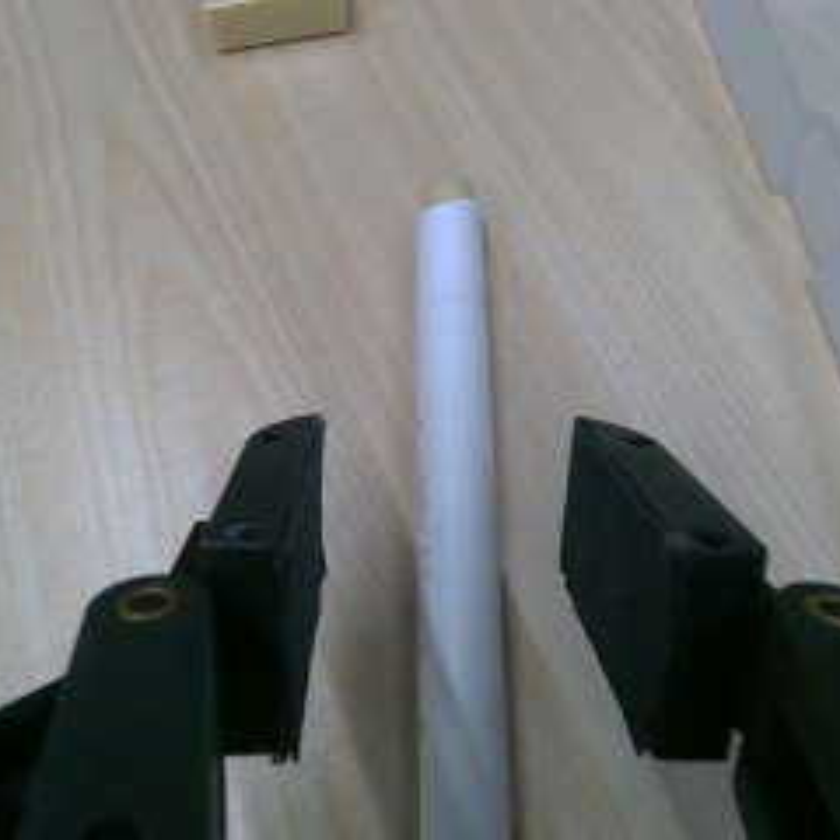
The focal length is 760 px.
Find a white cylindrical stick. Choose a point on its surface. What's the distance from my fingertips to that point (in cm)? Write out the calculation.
Where the fingertips would meet: pixel (430, 464), depth ~ 11.2 cm
White cylindrical stick: pixel (460, 684), depth ~ 11.0 cm
Forward = object depth - fingertip depth = 11.0 - 11.2 = -0.2 cm
Right of the fingertips ~ 0.4 cm
Down from the fingertips ~ 3.2 cm
Total distance = sqrt(forward**2 + right**2 + down**2) = sqrt((-0.2)**2 + 0.4**2 + 3.2**2) = 3.2 cm
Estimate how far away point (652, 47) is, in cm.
17.4
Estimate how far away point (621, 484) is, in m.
0.081
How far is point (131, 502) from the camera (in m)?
0.135
